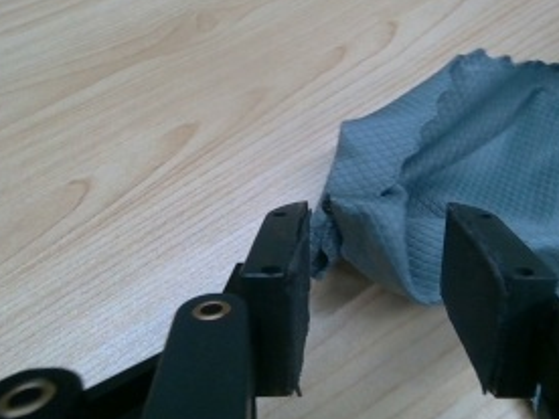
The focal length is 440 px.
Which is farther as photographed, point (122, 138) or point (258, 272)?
point (122, 138)

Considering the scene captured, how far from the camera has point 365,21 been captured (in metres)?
0.23

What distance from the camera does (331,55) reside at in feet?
0.71

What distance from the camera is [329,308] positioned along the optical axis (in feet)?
0.51

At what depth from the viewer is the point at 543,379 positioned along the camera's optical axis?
6.8cm

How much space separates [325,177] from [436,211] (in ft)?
0.16

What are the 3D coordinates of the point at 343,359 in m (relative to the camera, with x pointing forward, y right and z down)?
(0.146, 0.022, 0.051)

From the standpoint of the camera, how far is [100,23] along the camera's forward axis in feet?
0.79

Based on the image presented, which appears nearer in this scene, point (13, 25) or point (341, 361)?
point (341, 361)

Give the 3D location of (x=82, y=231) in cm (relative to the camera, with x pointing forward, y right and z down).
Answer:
(18.0, -7.6, 0.9)

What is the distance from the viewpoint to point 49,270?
17.3 cm

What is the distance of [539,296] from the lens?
6.7 centimetres

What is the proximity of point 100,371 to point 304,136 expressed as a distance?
118mm

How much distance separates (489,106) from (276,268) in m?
0.14

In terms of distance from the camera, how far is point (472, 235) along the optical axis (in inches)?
3.25

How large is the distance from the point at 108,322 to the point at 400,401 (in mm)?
103

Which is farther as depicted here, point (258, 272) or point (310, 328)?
point (310, 328)
